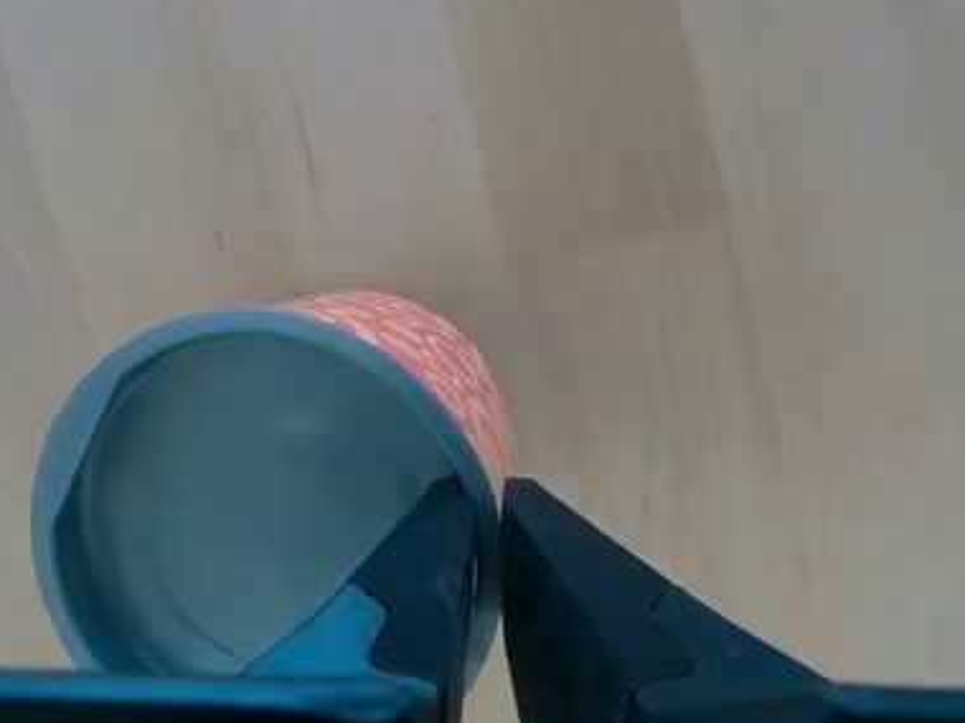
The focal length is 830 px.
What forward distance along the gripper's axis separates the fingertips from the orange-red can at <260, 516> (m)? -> Estimated 0.015 m.
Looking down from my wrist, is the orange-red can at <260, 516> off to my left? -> Yes.
